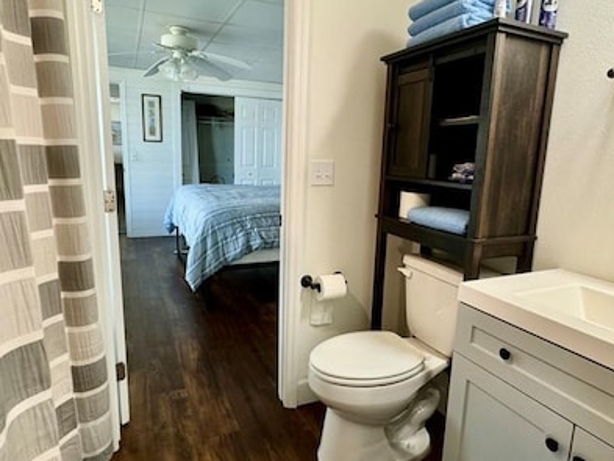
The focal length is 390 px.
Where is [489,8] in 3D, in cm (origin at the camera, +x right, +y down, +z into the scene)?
(64, -78, 135)

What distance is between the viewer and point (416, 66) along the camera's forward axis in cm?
158

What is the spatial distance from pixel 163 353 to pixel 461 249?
1932 mm

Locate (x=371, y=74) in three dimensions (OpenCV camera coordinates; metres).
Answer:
(0.30, -0.73, 1.81)

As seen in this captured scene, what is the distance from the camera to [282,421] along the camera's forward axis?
73.8 inches

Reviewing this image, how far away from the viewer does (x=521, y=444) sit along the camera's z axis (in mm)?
1027

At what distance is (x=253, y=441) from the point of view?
1740 millimetres

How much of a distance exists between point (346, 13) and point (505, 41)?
29.6 inches

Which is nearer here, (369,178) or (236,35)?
(369,178)

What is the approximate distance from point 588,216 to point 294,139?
1.13 meters

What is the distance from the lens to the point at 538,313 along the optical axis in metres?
0.96

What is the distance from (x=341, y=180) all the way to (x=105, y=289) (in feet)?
3.63

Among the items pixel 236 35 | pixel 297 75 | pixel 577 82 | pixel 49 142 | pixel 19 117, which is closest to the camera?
pixel 19 117

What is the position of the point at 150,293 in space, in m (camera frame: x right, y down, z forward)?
(-1.37, 0.54, 3.45)

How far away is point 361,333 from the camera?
5.64ft

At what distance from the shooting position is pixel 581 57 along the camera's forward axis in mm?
1272

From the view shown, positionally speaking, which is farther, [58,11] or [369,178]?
[369,178]

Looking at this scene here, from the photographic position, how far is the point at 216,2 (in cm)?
287

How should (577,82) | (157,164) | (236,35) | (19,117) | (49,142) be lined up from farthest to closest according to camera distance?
(157,164) → (236,35) → (577,82) → (49,142) → (19,117)

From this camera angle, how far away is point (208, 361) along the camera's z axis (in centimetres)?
238

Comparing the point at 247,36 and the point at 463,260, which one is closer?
the point at 463,260

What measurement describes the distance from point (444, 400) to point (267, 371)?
3.19 ft

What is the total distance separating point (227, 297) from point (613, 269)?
2788 millimetres
